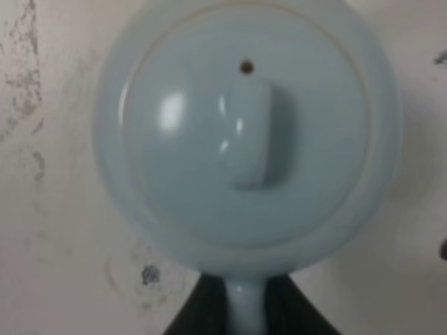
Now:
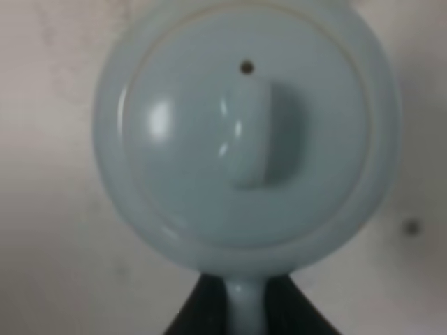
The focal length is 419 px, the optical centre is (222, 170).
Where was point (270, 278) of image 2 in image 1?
on the gripper
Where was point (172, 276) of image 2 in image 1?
[35, 255]
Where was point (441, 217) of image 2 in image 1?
[358, 248]
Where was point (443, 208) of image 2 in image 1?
[362, 239]
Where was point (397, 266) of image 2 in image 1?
hidden
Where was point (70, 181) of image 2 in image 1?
out of view
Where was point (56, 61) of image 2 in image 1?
out of view
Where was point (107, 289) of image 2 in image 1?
out of view
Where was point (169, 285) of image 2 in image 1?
[29, 264]
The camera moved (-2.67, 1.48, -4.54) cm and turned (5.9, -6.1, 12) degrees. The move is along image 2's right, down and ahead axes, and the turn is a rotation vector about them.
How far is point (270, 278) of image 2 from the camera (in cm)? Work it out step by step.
Match in image 1: it moves with the camera, so can't triangulate
Depth by eye: about 10.8 cm
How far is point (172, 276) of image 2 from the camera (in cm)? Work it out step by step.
Match in image 1: (35, 255)
Lens distortion: small
Without the rotation = (35, 255) rotated by (-5.9, 6.1, -12) degrees = (107, 329)
Shift in x = 107 - 172 = -65 px
Pixels from centre = 107 - 222 = -115 px
Depth = (focal length * move right - pixels from centre * move ahead) / shift = (419 * (-2.67) - (-115) * (-4.54)) / (-65) = (-1118.73 - 522.1) / (-65) = -1640.83 / (-65) = 25.2 cm
